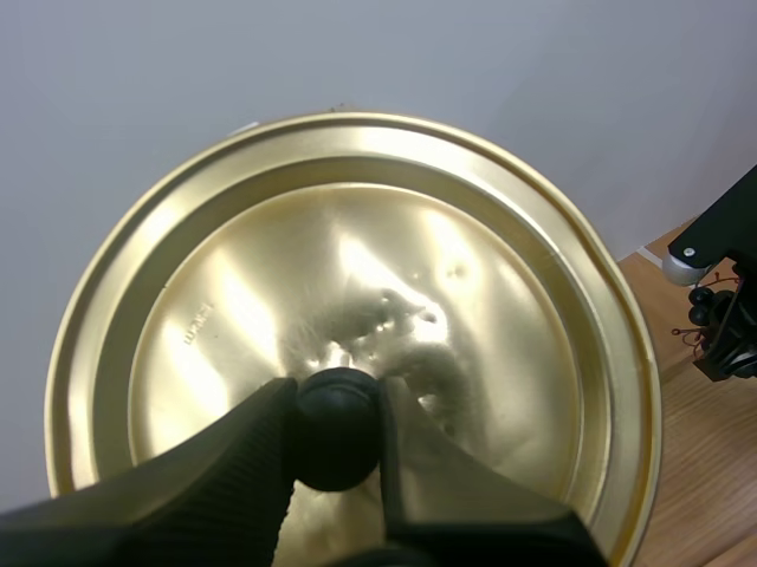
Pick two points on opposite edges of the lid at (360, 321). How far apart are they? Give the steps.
True size ≈ 16.7 cm
Opposite edges: (78, 286), (653, 358)
Apparent size = sqrt((653 - 78)^2 + (358 - 286)^2) = 579 px
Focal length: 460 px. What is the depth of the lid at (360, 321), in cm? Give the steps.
Depth = focal length * true size / apparent size = 460 * 16.7 / 579 = 13.3 cm
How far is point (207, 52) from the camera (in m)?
0.270
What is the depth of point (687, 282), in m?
0.348
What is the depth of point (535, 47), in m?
0.368
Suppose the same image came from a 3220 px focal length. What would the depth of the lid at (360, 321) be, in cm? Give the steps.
Depth = focal length * true size / apparent size = 3220 * 16.7 / 579 = 92.9 cm
